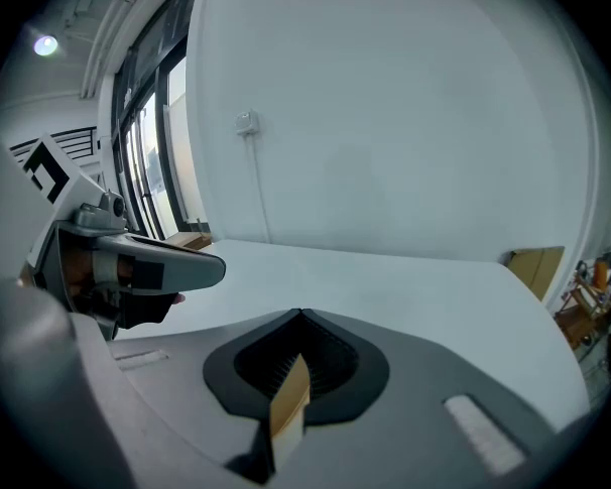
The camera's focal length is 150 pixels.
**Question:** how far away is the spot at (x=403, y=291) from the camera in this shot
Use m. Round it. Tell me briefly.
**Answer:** Close to 0.29 metres.

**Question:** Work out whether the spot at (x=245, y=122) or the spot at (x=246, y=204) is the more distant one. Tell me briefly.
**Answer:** I'd go with the spot at (x=246, y=204).

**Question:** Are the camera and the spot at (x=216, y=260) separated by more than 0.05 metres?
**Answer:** yes

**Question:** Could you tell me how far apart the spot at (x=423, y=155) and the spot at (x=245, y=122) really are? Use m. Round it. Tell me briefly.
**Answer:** 0.61 metres or so.

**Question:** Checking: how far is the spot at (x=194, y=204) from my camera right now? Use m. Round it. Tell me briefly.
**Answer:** About 1.19 metres from the camera.

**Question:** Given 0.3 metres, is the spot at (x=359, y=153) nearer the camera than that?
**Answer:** no

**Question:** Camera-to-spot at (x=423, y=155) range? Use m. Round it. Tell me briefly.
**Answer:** Its depth is about 0.34 metres.

